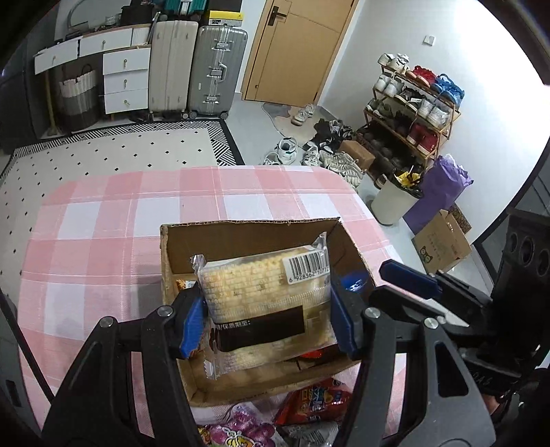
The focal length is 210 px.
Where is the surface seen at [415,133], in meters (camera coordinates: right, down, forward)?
(1.418, -0.823, 1.567)

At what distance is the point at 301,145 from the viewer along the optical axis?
76.91 inches

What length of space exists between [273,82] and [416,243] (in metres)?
2.512

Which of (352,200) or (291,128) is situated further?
(291,128)

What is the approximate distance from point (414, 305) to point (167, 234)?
0.793 feet

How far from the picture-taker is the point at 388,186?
1492mm

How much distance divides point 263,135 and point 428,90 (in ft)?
5.735

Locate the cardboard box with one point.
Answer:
(248,237)

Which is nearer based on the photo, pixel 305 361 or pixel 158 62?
pixel 305 361

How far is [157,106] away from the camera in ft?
4.511

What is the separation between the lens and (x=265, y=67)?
7.105 ft

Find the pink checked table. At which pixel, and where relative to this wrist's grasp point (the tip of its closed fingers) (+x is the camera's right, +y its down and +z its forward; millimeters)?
[102,220], offset (-309, -32, 173)

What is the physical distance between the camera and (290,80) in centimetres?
241.5

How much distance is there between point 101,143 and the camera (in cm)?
128.8

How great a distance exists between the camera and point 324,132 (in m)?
2.228

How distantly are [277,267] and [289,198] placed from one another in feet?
1.311

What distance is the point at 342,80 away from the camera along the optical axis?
2.488 meters

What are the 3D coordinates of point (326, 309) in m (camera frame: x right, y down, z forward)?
(0.029, 0.048, 0.100)

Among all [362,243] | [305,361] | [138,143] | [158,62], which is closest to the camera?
[305,361]
